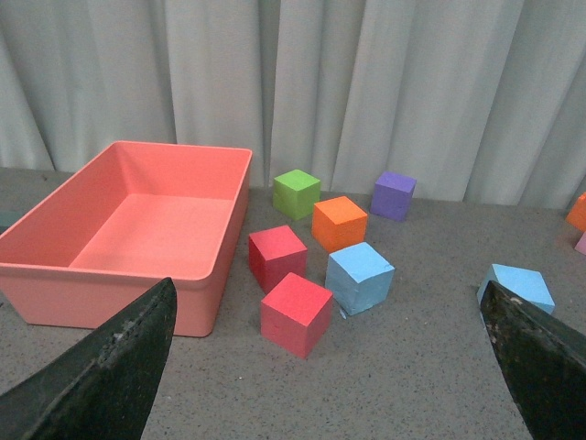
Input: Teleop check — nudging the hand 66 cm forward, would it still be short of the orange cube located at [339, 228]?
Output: nope
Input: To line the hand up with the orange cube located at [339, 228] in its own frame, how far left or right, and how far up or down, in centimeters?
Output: To center the orange cube located at [339, 228] on the tool axis, the gripper moves 6.0 cm right and 20.7 cm down.
